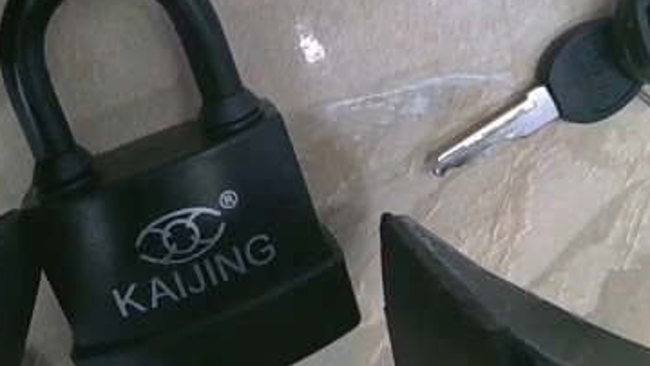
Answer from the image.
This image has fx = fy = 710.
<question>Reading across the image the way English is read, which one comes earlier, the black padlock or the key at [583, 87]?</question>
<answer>the black padlock</answer>
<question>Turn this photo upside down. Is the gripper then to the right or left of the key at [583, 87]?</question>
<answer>right</answer>
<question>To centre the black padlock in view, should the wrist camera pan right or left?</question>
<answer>left</answer>
